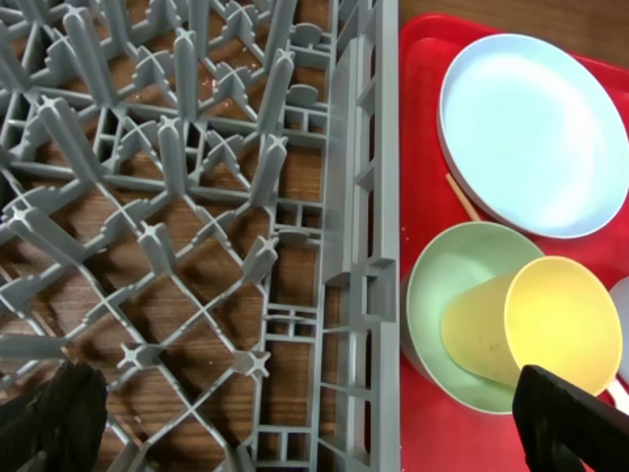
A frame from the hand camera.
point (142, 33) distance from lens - 292 millimeters
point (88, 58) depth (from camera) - 224 millimeters
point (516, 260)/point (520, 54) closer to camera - Point (516, 260)
